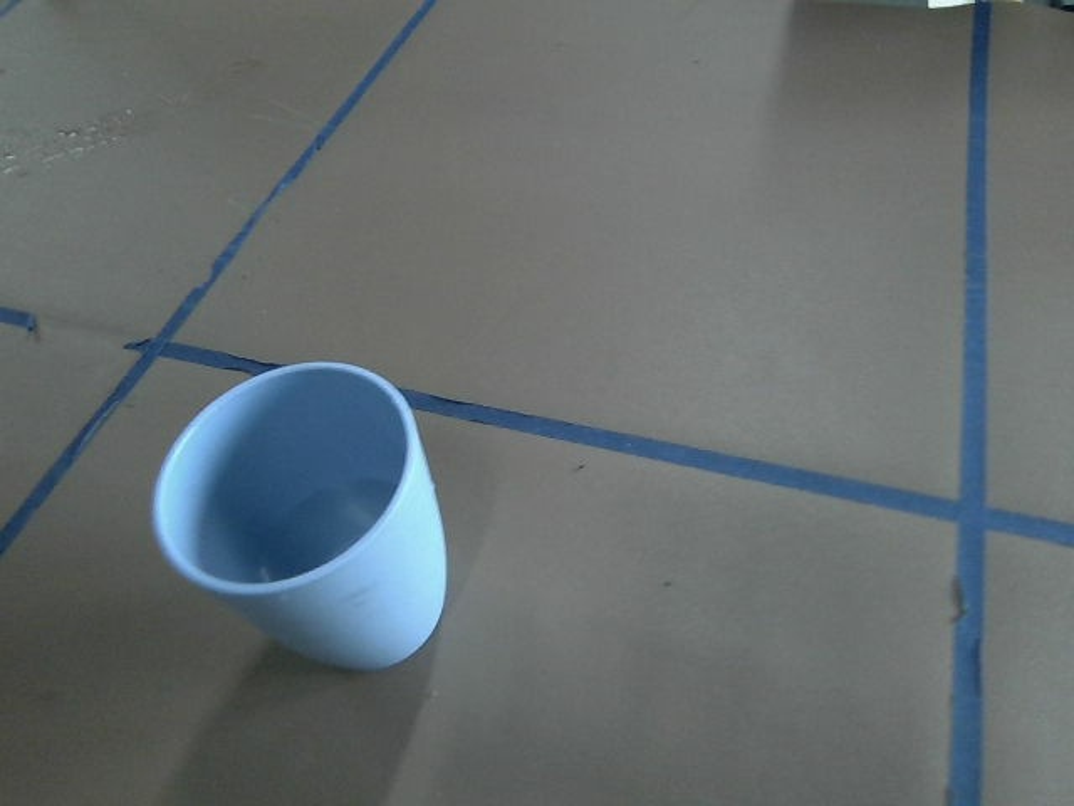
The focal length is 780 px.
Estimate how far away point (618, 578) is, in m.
0.324
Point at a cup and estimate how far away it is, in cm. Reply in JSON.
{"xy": [296, 511], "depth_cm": 32.8}
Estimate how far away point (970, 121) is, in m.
0.467
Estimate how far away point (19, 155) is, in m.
0.538
